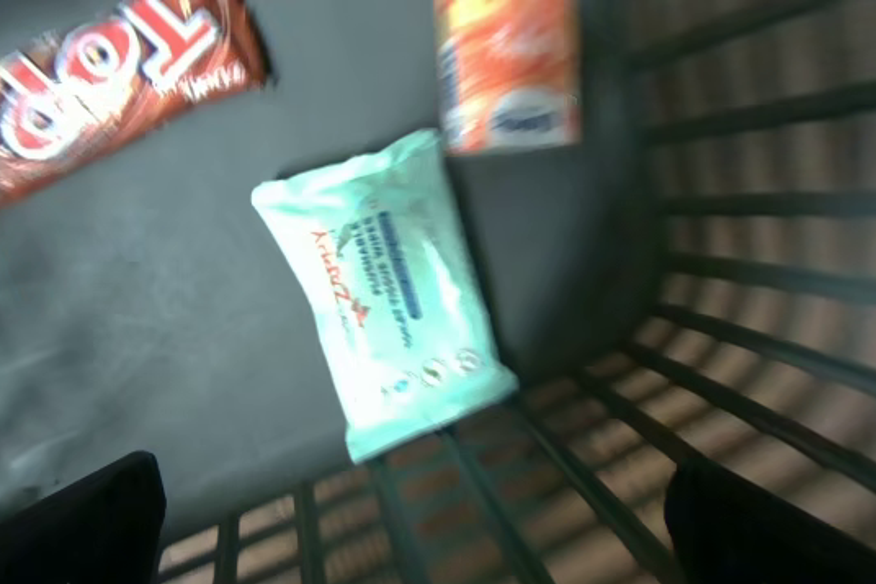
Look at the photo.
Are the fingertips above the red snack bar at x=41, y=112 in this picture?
No.
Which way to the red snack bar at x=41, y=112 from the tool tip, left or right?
Left, no doubt.
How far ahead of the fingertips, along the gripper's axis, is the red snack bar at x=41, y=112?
That'd be 0.137 metres.
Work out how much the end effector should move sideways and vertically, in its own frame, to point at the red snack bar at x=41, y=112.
The gripper should go 0.139 metres left and 0.047 metres up.
